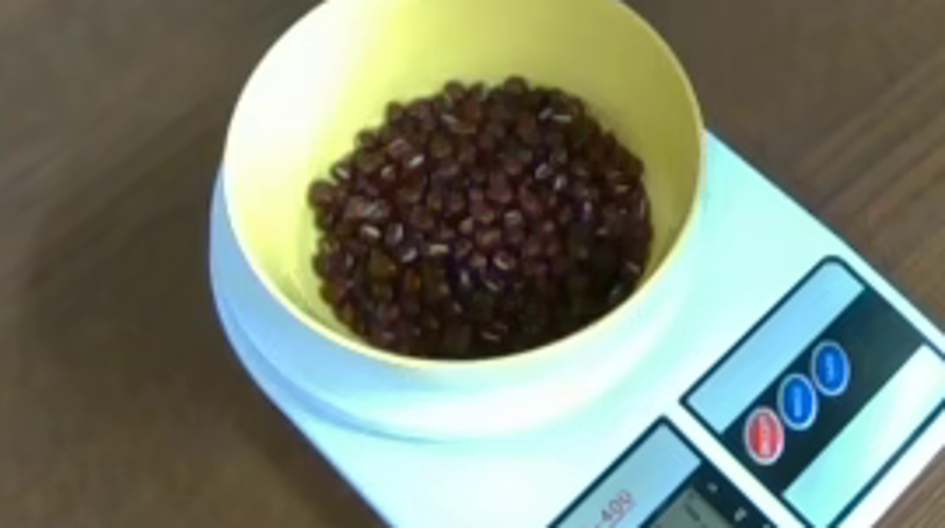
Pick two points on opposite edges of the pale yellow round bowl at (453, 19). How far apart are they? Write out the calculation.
True span ≈ 12.0 cm
Edges: (225, 169), (701, 169)
Span in the image = 701 − 225 = 476 px
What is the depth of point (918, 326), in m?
0.34
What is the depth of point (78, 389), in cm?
34.3
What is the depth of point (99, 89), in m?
0.39
